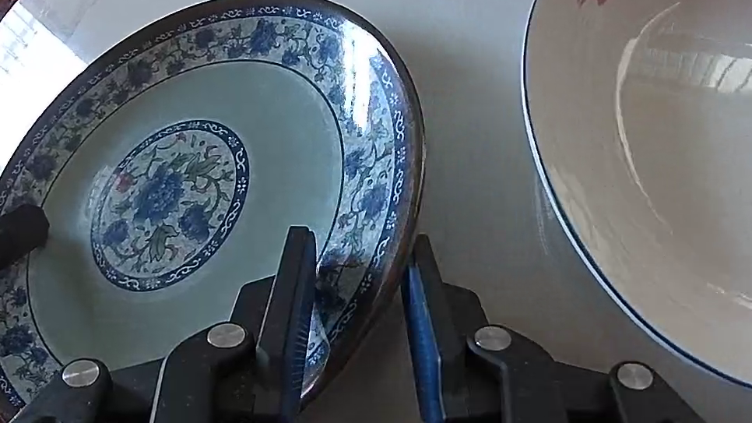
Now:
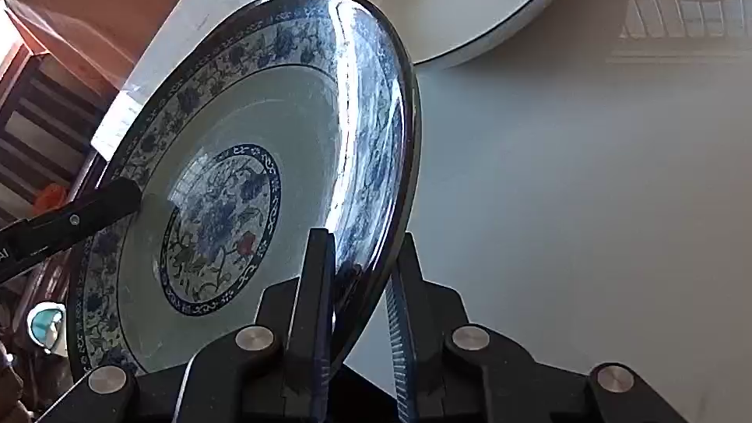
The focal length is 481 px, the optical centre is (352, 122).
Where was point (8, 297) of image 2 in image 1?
out of view
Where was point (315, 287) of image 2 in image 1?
on the gripper
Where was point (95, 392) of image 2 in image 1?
on the gripper
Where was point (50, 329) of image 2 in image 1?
out of view
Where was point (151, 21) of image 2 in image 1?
out of view
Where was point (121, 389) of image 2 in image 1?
on the gripper
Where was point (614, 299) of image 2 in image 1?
out of view
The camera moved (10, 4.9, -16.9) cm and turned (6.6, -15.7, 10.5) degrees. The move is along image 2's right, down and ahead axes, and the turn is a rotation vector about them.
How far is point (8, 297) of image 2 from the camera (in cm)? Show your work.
Same point in image 1: out of view, so can't triangulate
Depth ≈ 209.6 cm
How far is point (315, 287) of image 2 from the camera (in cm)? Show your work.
Same point in image 1: it moves with the camera, so can't triangulate
Depth ≈ 9.8 cm
